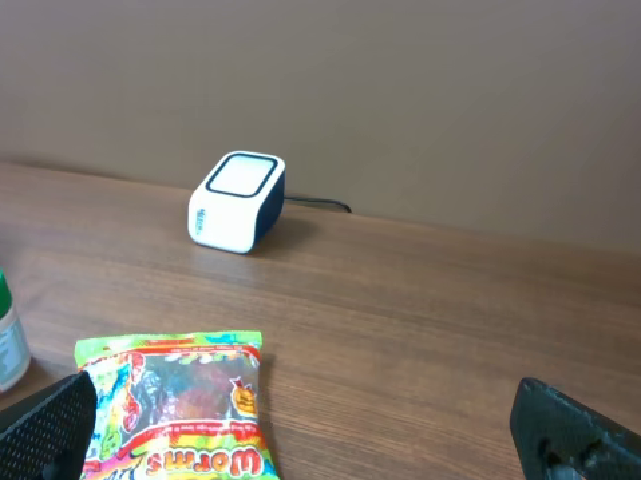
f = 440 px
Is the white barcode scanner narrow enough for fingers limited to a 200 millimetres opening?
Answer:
yes
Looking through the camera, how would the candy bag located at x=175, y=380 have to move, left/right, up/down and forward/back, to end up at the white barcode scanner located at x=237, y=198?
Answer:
8 millimetres to the right, then 141 millimetres up, then 216 millimetres forward
